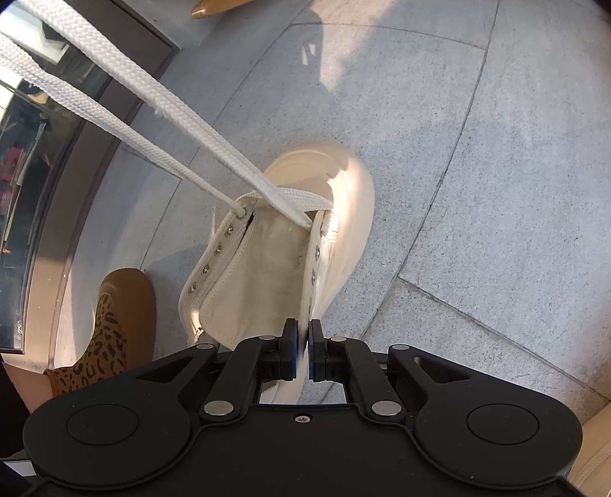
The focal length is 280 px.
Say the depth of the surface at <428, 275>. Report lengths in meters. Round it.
0.21 meters.
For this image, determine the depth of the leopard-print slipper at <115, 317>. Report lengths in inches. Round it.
11 inches.
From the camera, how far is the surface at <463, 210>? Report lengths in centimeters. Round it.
21 centimeters.
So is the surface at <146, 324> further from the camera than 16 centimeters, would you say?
Yes.
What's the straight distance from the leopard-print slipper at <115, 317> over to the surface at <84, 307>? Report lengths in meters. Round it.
0.25 meters.
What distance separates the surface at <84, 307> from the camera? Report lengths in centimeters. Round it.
44 centimeters.
